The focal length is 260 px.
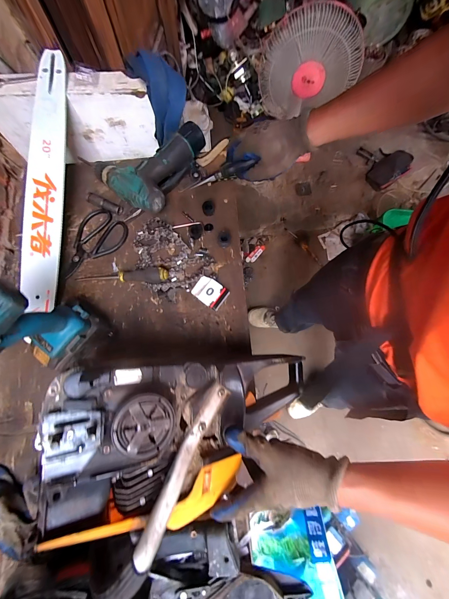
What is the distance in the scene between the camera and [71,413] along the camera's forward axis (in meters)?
0.279

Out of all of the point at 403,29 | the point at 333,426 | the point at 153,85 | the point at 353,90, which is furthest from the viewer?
the point at 403,29

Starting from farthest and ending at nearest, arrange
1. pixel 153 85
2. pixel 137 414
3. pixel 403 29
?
1. pixel 403 29
2. pixel 153 85
3. pixel 137 414

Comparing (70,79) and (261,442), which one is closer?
(261,442)

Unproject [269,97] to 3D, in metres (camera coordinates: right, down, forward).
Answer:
(0.253, -1.124, 1.422)

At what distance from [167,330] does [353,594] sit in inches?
50.45

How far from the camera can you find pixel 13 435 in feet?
1.480

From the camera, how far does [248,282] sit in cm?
138.6

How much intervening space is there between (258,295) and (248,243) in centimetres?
29.4

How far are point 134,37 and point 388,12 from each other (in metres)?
1.497

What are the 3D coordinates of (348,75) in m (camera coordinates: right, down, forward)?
(0.515, -0.931, 1.064)

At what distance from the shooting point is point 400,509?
0.265 meters

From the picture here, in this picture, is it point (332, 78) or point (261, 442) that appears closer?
point (261, 442)

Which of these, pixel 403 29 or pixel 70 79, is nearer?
pixel 70 79

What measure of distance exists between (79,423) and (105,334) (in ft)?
0.736

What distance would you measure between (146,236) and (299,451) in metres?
0.448

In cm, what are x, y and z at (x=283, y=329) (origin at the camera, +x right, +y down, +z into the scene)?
(27.4, 13.8, 119.5)

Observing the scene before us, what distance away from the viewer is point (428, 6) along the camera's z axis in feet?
4.512

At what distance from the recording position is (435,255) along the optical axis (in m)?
0.284

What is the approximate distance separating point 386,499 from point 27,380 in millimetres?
575

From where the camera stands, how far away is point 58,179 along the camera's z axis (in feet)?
1.589

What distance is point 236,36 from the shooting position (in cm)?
152.8

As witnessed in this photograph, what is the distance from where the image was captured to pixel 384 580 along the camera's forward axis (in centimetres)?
110.8
